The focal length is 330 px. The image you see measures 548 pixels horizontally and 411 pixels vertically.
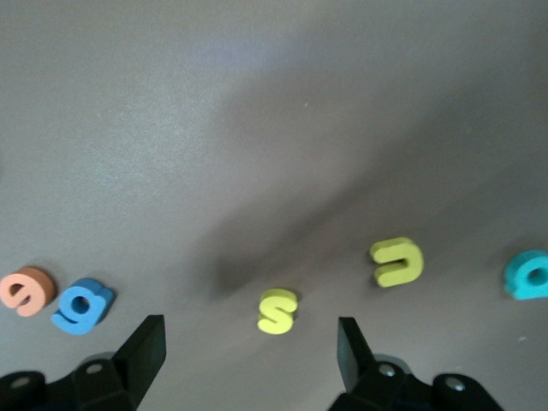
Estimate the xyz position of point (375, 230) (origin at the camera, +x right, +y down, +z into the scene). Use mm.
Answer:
(53, 13, 176)

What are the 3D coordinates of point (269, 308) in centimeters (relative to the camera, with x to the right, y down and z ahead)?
(-0.4, 5.6, 18.2)

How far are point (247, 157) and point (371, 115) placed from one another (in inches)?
2.50

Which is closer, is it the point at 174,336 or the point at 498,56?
the point at 498,56

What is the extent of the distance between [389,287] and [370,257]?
2.2 centimetres

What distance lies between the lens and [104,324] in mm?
195

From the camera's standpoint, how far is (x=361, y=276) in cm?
18.3

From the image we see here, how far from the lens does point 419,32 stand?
14.9 centimetres

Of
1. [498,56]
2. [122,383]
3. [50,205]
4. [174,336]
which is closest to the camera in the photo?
[122,383]

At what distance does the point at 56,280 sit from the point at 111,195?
64 mm

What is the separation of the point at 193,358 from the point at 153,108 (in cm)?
14.6

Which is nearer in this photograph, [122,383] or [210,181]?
[122,383]

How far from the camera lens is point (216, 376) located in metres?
0.204

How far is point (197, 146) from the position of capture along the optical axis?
166 millimetres

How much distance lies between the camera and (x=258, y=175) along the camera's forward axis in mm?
169

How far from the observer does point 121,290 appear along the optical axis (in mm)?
189

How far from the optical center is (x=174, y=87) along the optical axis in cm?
15.8

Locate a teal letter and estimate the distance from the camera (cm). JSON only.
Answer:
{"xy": [527, 275], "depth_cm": 17.9}
